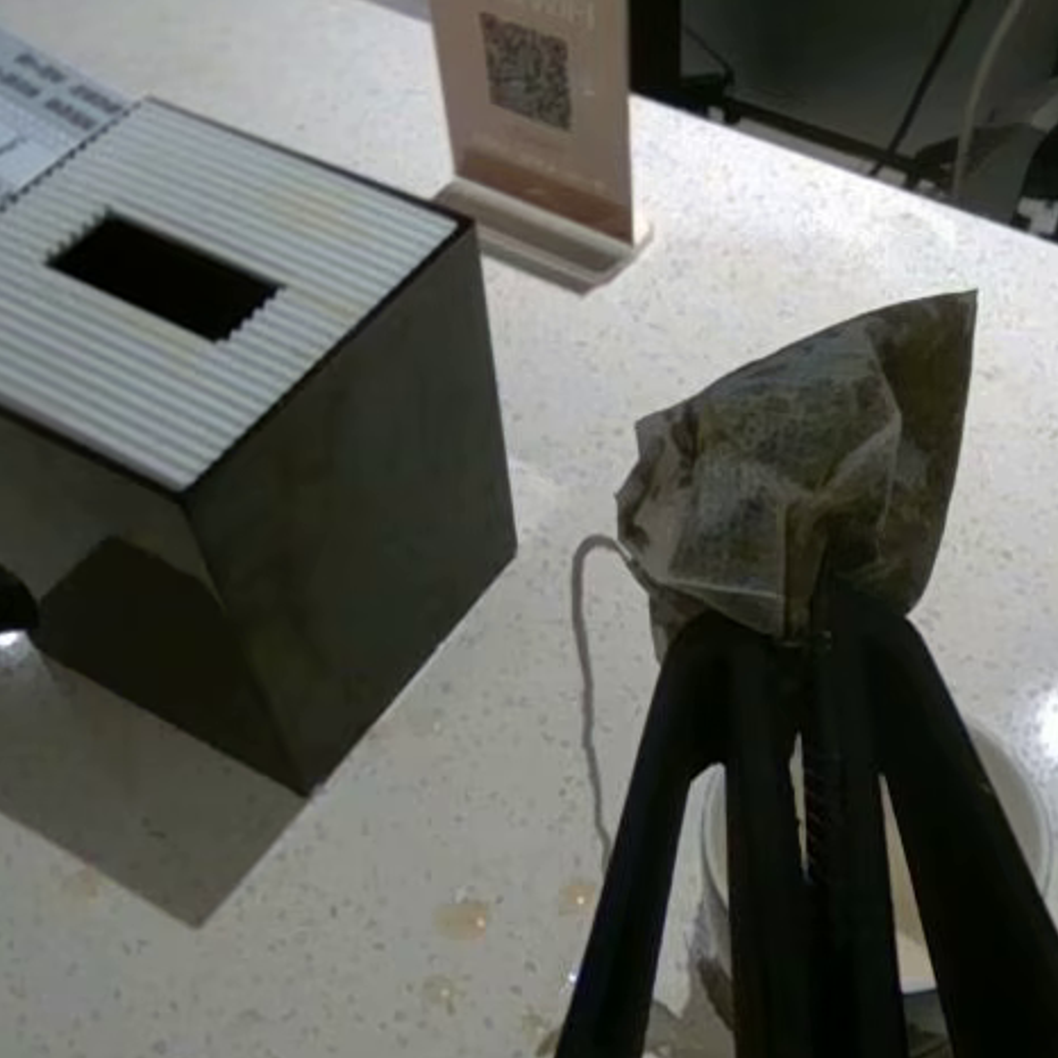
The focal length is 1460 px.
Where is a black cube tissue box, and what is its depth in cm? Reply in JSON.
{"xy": [178, 371], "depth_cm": 40.0}
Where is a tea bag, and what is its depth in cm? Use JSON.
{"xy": [784, 489], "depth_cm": 14.1}
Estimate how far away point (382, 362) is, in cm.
42.5
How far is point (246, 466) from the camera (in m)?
0.393
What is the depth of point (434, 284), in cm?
43.1
